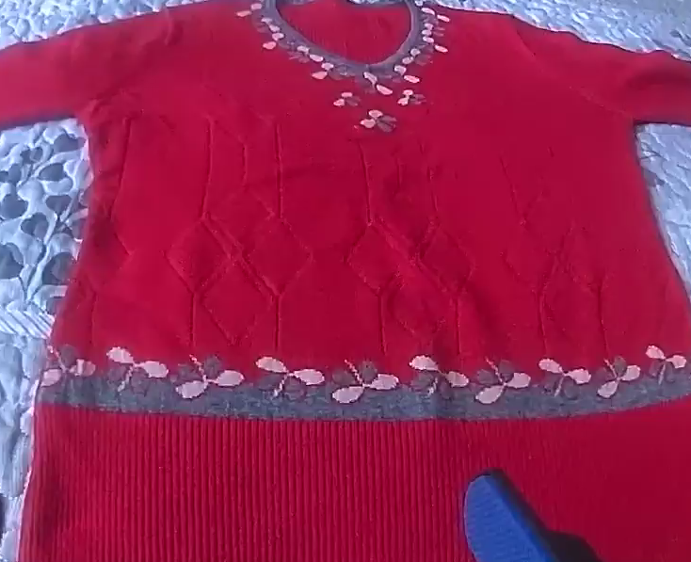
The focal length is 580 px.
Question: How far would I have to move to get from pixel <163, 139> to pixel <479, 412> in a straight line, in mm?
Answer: Roughly 276 mm in a straight line.

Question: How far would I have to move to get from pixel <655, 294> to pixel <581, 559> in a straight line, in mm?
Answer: Roughly 315 mm in a straight line.

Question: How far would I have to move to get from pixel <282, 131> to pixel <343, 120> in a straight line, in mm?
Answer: Roughly 48 mm in a straight line.

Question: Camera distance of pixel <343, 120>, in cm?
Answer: It's roughly 42 cm from the lens.

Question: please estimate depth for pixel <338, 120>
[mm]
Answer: Approximately 425 mm.

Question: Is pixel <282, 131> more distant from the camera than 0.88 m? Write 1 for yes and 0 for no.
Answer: 0

